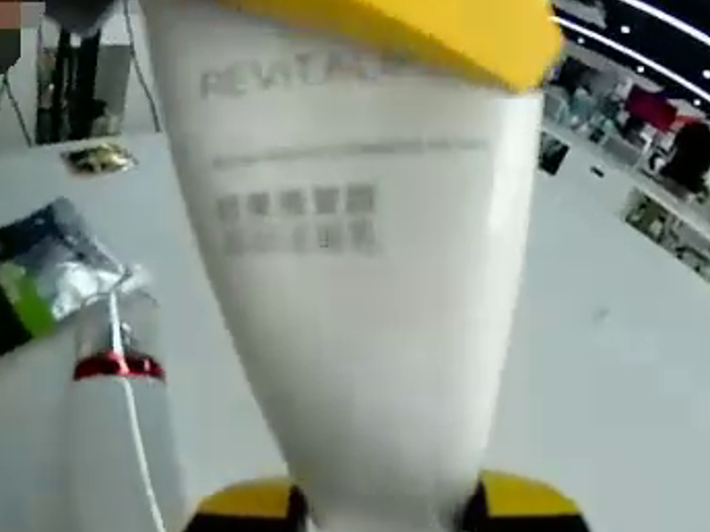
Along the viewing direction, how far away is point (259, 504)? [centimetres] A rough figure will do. 8 centimetres
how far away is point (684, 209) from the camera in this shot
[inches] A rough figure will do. 80 inches
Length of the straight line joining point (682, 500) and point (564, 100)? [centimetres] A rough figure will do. 403 centimetres
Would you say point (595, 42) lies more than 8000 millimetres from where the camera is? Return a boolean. False
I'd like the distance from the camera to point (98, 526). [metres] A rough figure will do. 0.11 metres
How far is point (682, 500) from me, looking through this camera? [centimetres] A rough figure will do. 19 centimetres
